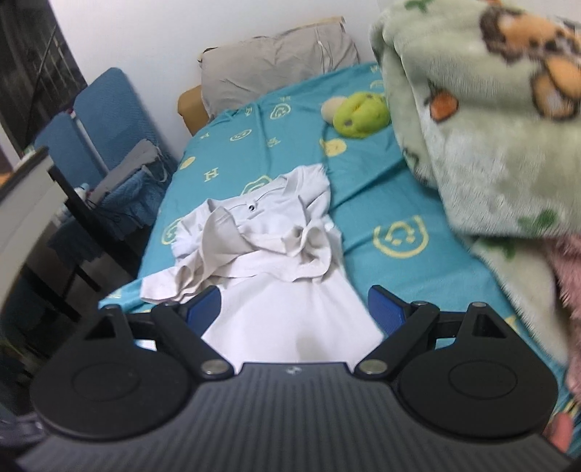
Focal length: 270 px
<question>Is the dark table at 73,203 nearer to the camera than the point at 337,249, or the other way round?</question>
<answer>the point at 337,249</answer>
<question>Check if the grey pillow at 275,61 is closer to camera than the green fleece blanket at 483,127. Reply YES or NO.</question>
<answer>NO</answer>
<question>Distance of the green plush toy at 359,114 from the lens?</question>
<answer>approx. 56.4 cm</answer>
